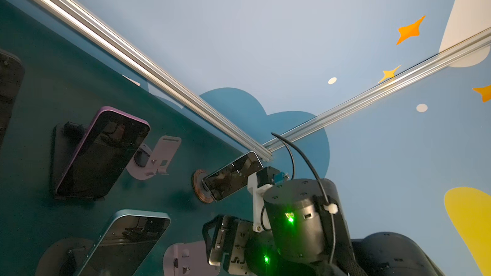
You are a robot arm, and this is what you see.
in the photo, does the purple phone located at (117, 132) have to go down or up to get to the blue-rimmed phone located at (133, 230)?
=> down
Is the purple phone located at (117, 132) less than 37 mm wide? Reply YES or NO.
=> NO
